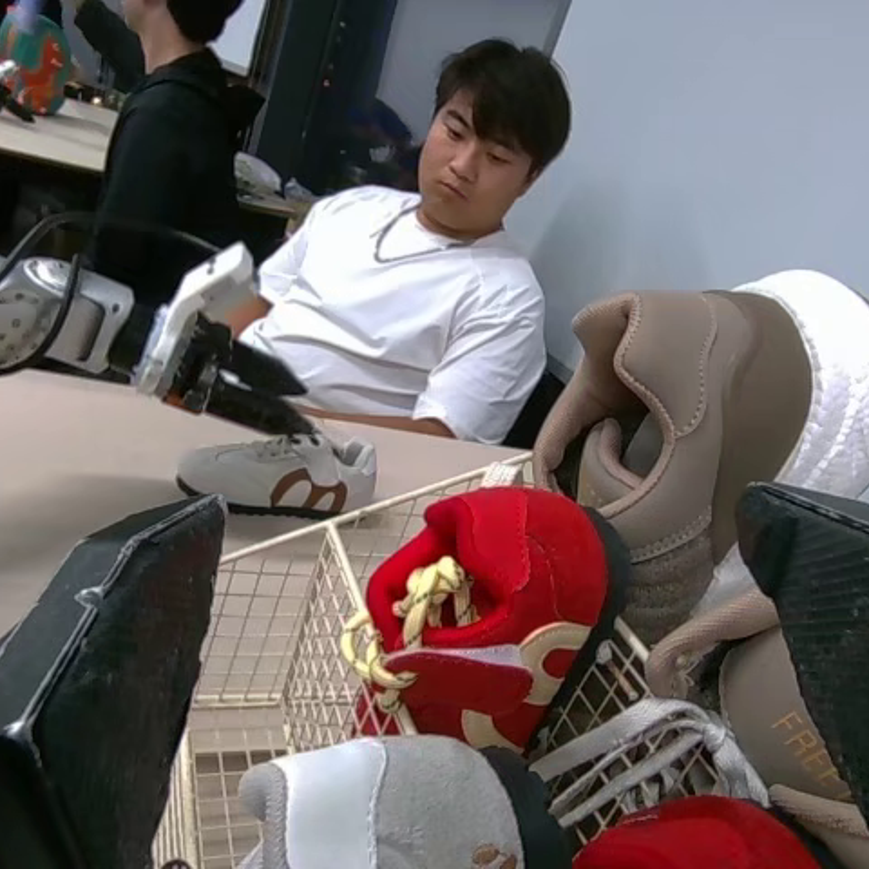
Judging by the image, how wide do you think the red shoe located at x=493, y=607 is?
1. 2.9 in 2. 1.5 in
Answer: 1
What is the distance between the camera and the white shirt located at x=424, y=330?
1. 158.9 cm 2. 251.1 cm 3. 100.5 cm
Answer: 3
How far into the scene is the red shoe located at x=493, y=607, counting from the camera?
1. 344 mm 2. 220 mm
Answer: 2
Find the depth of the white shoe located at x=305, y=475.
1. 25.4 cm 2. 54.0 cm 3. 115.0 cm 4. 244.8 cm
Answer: 2
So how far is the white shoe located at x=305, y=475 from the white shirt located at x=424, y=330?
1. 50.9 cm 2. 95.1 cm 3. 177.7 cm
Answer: 1
